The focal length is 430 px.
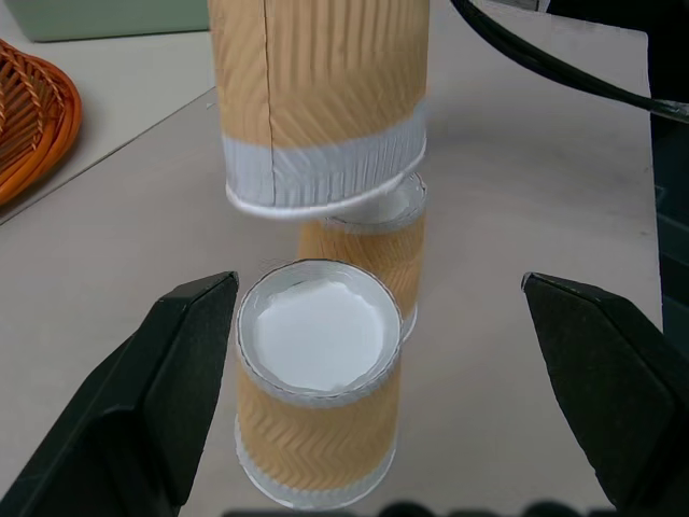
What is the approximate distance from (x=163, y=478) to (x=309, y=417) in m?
0.057

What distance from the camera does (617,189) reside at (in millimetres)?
327

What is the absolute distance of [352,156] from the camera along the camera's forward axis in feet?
0.370

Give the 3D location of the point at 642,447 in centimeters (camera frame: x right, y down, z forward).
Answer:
(4.5, 2.8, 6.4)

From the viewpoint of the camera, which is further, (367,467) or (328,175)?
(367,467)

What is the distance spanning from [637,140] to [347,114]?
0.388 meters

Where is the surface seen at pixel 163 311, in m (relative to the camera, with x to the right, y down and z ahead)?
(-0.032, 0.009, 0.074)

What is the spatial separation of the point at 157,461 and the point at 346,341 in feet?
0.225

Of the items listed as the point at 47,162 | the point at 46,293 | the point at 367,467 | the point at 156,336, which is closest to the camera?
the point at 156,336

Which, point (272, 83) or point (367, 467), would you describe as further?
point (367, 467)

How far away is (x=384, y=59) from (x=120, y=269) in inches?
8.06

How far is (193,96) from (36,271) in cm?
22.0

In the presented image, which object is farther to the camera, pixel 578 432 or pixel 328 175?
pixel 328 175

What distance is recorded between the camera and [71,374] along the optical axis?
0.198m

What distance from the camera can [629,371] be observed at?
6.6 centimetres

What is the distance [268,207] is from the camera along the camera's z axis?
117 millimetres

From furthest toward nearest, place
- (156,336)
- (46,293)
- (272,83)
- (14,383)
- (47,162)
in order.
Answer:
(47,162) > (46,293) > (14,383) > (272,83) > (156,336)

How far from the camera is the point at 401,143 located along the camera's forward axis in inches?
4.75

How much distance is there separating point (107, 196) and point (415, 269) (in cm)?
22.0

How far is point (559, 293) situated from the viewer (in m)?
0.087

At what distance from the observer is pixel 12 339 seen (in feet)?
0.684

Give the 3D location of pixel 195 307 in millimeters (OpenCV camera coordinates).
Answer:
(-27, 8, 76)

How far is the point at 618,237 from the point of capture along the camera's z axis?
28.8cm
